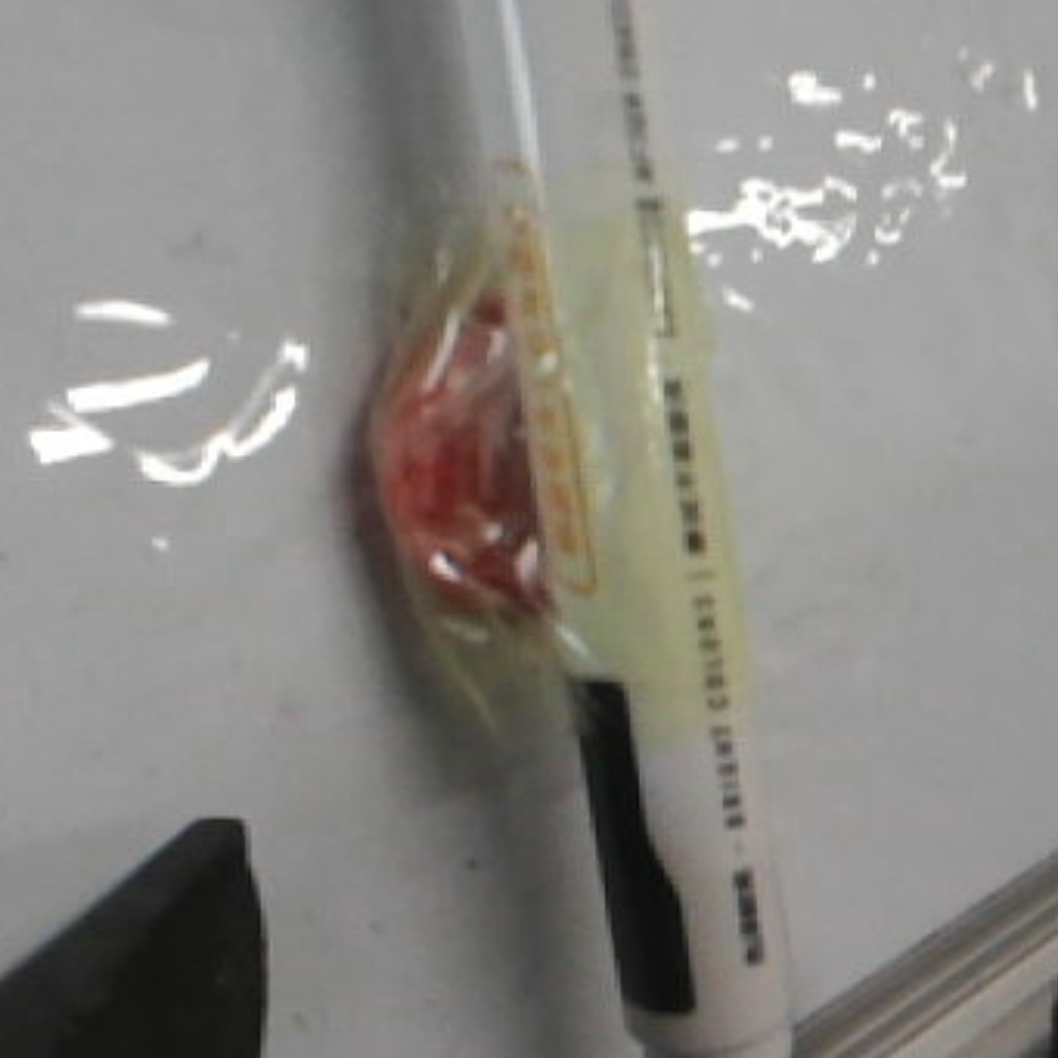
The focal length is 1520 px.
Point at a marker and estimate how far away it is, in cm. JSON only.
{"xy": [587, 237], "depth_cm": 12.4}
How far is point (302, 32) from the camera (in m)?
0.128
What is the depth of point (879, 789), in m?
0.175
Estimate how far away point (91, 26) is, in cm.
11.8
